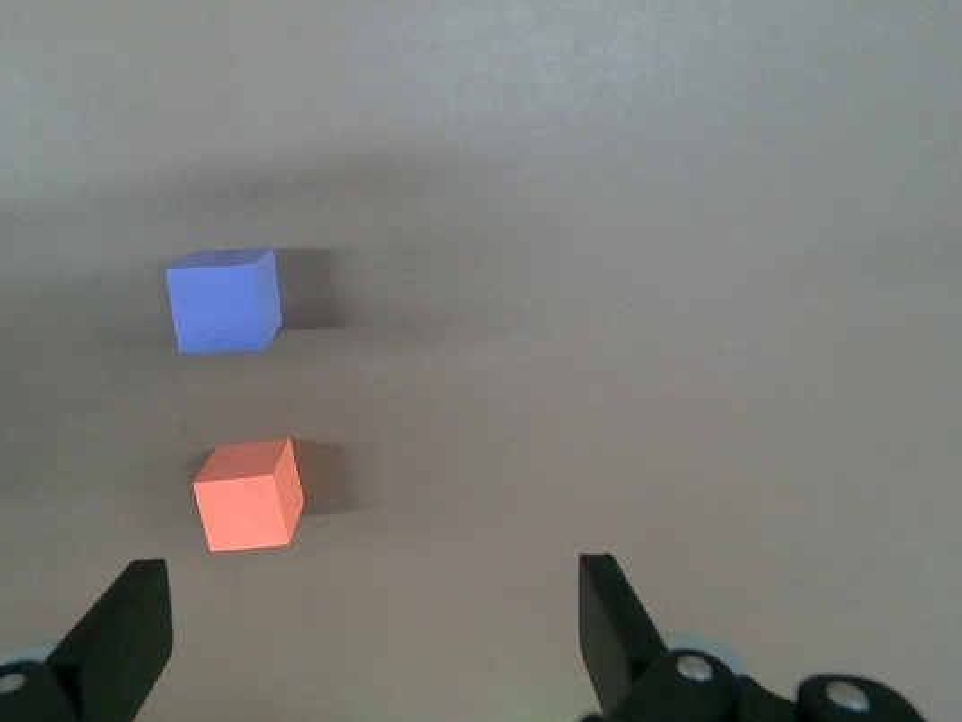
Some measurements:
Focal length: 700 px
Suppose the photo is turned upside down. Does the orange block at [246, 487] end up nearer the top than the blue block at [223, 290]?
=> Yes
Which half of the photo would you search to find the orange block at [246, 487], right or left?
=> Left
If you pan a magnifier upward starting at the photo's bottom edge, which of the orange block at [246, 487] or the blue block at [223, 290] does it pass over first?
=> The orange block
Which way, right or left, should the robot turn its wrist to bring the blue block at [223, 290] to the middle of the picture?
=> Left
